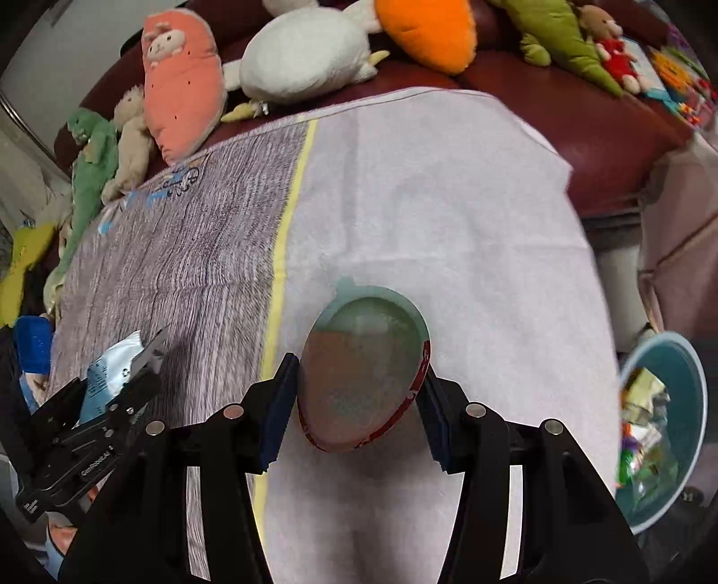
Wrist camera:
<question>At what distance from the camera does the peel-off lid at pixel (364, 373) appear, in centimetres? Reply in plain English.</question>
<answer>The distance between the lens and the peel-off lid at pixel (364, 373) is 10 centimetres.</answer>
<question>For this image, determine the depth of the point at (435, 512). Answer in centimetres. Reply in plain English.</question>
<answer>The distance between the lens and the point at (435, 512) is 12 centimetres.</answer>
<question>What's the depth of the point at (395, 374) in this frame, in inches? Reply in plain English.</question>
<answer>The z-distance from the camera to the point at (395, 374) is 4 inches.</answer>
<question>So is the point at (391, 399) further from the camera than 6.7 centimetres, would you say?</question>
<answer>yes</answer>
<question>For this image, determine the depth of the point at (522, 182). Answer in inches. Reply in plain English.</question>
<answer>Along the camera's viewing axis, the point at (522, 182) is 8 inches out.</answer>
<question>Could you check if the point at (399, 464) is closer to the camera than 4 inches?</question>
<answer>no</answer>
